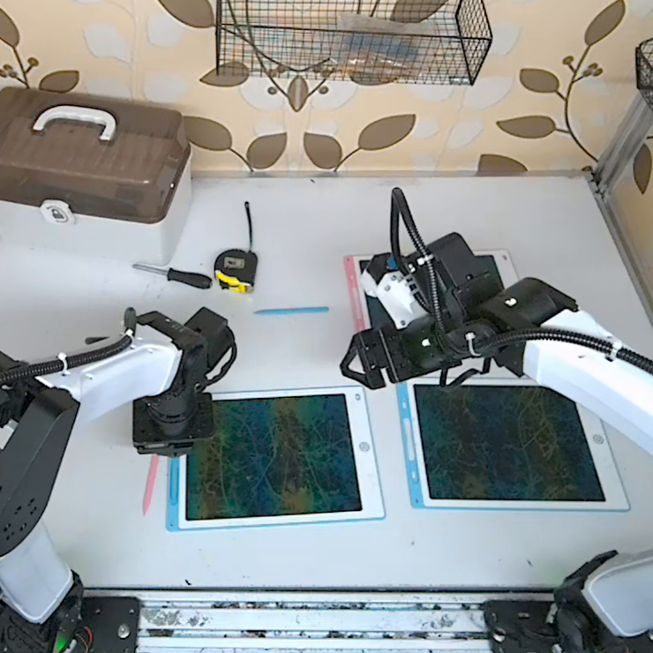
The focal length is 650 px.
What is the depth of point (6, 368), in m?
0.508
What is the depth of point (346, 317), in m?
1.038
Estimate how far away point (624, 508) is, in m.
0.848
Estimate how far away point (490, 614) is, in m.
0.769
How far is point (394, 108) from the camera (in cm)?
114.9
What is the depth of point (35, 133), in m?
1.003
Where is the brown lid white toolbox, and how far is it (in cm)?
(107, 177), 94.5 cm
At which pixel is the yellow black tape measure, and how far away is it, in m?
(236, 271), 1.054 m
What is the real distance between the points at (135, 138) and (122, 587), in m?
0.613
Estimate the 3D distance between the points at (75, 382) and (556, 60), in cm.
93.9
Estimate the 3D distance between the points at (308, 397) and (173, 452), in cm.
22.9
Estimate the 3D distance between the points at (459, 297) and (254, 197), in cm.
61.5
